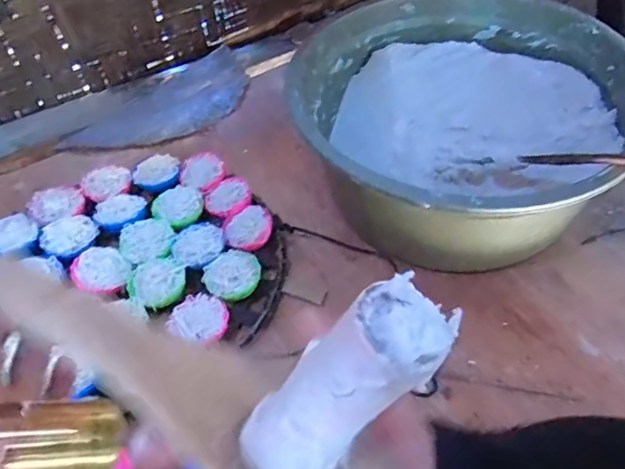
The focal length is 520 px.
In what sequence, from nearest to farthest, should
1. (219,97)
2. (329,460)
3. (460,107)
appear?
(329,460)
(460,107)
(219,97)

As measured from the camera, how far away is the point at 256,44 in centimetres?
99.3

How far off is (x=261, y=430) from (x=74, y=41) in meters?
0.83

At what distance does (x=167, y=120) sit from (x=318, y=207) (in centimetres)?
29.0

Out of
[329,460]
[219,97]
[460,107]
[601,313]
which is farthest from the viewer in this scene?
[219,97]

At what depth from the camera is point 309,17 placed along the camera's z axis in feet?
3.43

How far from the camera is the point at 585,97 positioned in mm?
617

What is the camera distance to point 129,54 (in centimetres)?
90.4

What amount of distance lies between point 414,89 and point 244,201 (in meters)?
0.27

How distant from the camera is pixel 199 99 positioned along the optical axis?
2.804 feet

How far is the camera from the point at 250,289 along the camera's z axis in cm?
56.7

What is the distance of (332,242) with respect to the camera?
2.136 ft

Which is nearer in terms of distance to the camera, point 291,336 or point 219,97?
point 291,336

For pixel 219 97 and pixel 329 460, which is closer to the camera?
pixel 329 460

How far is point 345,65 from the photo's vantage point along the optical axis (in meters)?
0.71

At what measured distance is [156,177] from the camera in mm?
692

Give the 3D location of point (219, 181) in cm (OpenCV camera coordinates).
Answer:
(-12.0, -6.8, 68.3)

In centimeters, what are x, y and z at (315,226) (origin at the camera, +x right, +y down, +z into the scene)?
(0.4, -1.1, 69.2)

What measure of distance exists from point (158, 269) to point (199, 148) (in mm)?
258

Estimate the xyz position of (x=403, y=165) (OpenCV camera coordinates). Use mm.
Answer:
(113, -86, 639)

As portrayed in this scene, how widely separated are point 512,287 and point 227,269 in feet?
1.07

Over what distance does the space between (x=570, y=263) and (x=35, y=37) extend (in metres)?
0.84

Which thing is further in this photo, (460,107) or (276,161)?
(276,161)
